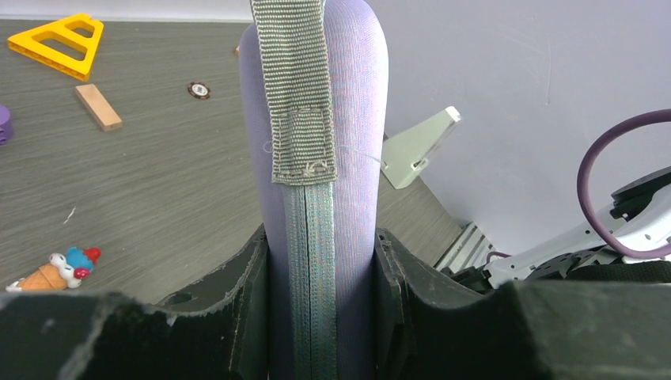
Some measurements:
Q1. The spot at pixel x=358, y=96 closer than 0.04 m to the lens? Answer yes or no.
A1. no

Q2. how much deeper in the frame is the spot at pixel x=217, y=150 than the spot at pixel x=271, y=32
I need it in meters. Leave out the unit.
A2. 0.480

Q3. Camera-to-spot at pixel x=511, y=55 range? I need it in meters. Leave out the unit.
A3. 0.691

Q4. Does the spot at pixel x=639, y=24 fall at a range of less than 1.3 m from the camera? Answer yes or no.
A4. yes

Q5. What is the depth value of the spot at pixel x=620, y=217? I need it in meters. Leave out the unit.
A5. 0.418

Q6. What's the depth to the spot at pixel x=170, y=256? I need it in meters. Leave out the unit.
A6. 0.444

